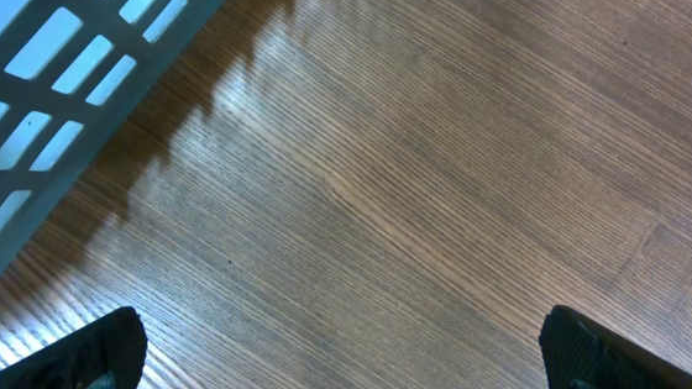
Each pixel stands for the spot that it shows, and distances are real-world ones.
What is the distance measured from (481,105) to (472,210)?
0.06 metres

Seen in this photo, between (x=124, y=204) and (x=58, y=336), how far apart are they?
0.08 m

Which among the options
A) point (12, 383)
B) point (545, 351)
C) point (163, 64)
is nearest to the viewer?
point (12, 383)

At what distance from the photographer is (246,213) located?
0.22 m

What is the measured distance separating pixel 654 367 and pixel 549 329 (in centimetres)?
2.8

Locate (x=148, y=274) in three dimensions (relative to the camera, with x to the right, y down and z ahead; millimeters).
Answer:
(-108, 44, 221)

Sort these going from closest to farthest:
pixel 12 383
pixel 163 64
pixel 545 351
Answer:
pixel 12 383 < pixel 545 351 < pixel 163 64

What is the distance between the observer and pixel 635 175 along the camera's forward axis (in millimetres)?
225

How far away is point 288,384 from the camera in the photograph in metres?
0.22

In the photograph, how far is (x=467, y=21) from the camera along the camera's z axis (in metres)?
0.23

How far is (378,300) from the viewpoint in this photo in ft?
0.72

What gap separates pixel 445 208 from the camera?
224 millimetres

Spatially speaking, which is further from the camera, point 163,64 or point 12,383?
point 163,64

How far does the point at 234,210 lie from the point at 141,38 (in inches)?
3.77

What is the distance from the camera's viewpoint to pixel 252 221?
0.731 ft

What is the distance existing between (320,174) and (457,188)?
7.7cm

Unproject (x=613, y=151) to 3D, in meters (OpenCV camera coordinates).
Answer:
(0.152, -0.025, 0.226)

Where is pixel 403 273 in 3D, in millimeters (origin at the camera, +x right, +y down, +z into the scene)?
(32, 43, 221)

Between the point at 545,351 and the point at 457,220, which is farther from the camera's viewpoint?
the point at 457,220

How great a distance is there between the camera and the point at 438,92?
22.7 centimetres

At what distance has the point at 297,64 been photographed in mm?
228

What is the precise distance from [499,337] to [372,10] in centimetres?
19.8
